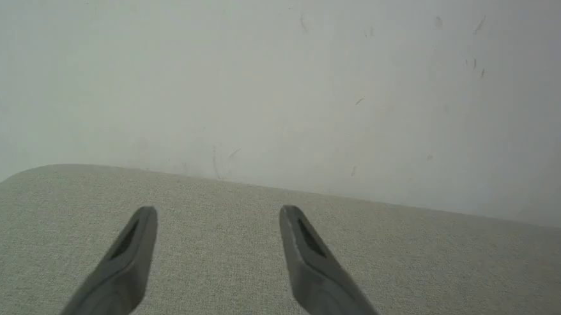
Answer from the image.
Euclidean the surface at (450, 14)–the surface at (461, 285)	396 millimetres.
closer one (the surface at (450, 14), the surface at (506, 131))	The surface at (450, 14).
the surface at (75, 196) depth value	360 millimetres.
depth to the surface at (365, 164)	617 millimetres.
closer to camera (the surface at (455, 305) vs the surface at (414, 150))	The surface at (455, 305).
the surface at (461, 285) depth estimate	322 millimetres.
